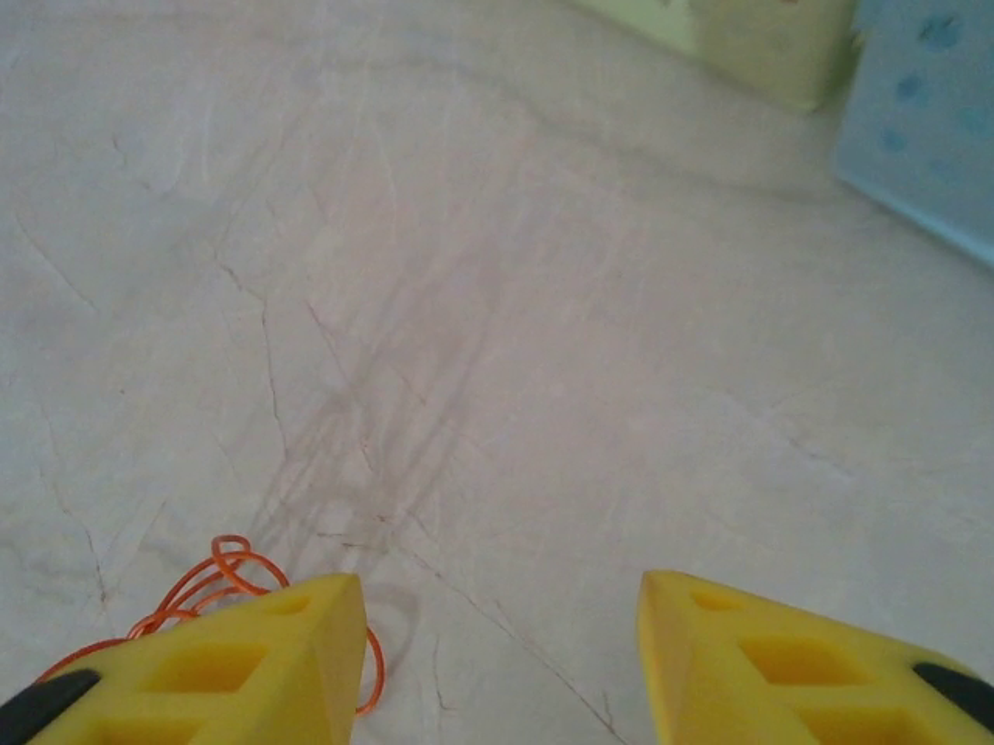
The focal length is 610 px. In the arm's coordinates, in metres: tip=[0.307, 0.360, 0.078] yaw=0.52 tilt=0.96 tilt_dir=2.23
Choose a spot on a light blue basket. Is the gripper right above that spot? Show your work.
Light blue basket: at (917, 143)
Going straight down, the gripper lands at: (547, 637)
Error right in the image ≈ 0.097 m
Error up in the image ≈ 0.103 m
Image right, in the arm's axes = (cos(yaw), sin(yaw)) = (cos(0.52), sin(0.52)) = (0.868, 0.497)
Image up, in the arm's axes = (-sin(yaw), cos(yaw)) = (-0.497, 0.868)
Move = error right · image right + error up · image up = 0.097 · (0.868, 0.497) + 0.103 · (-0.497, 0.868) = (0.033, 0.138) m
New position = tip + move = (0.307, 0.360) + (0.033, 0.138) = (0.340, 0.498) m
Length of the move = √(0.033² + 0.138²) = 0.142 m
Lined up (within 0.02 m)? 0.142 ≥ 0.02, so no
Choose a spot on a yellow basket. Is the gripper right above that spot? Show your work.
Yellow basket: at (788, 47)
Going straight down, the gripper lands at: (547, 637)
Error right in the image ≈ 0.080 m
Error up in the image ≈ 0.151 m
Image right, in the arm's axes = (cos(yaw), sin(yaw)) = (cos(0.52), sin(0.52)) = (0.868, 0.497)
Image up, in the arm's axes = (-sin(yaw), cos(yaw)) = (-0.497, 0.868)
Move = error right · image right + error up · image up = 0.080 · (0.868, 0.497) + 0.151 · (-0.497, 0.868) = (-0.006, 0.171) m
New position = tip + move = (0.307, 0.360) + (-0.006, 0.171) = (0.301, 0.531) m
Length of the move = √((-0.006)² + 0.171²) = 0.171 m
Lined up (within 0.02 m)? 0.171 ≥ 0.02, so no
